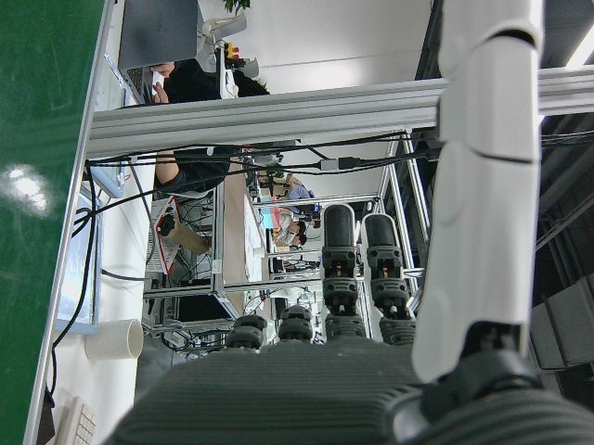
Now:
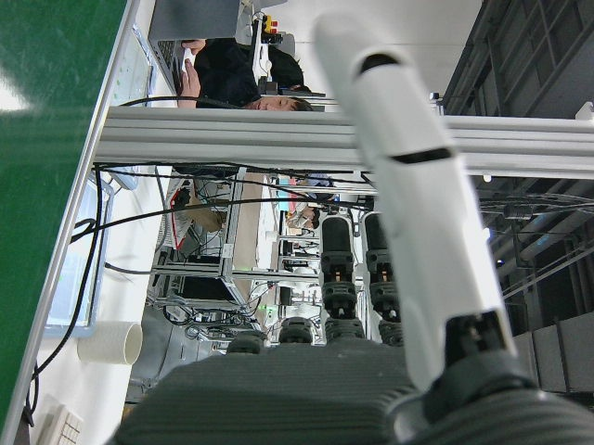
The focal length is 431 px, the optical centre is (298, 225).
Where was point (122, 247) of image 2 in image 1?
[116, 258]
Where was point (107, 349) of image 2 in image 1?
[112, 345]
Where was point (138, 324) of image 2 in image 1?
[139, 321]
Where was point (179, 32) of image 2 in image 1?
[146, 59]
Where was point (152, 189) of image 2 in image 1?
[137, 204]
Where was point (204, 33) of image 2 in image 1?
[169, 58]
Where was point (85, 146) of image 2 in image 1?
[83, 126]
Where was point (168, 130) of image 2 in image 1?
[146, 124]
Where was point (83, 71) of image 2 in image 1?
[76, 69]
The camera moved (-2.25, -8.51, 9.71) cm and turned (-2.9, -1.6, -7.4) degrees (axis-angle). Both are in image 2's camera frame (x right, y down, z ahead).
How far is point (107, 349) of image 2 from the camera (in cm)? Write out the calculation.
Match in image 1: (112, 345)
Lens distortion: small
With the camera's turn undone = (112, 345) rotated by (2.9, 1.6, 7.4) degrees = (116, 297)
Shift in y = 297 − 349 = -52 px
Pixels from centre = 297 − 225 = 72 px
Depth = (focal length × move down − pixels from centre × move ahead) / shift = (431 × (-8.51) − 72 × 9.71) / (-52) = (-3667.81 − 699.12) / (-52) = -4366.93 / (-52) = 84.0 cm
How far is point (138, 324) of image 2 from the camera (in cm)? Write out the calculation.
Match in image 1: (139, 321)
Lens distortion: small
With the camera's turn undone = (139, 321) rotated by (2.9, 1.6, 7.4) degrees = (144, 278)
Shift in y = 278 − 324 = -46 px
Pixels from centre = 278 − 225 = 53 px
Depth = (focal length × move down − pixels from centre × move ahead) / shift = (431 × (-8.51) − 53 × 9.71) / (-46) = (-3667.81 − 514.63) / (-46) = -4182.44 / (-46) = 90.9 cm
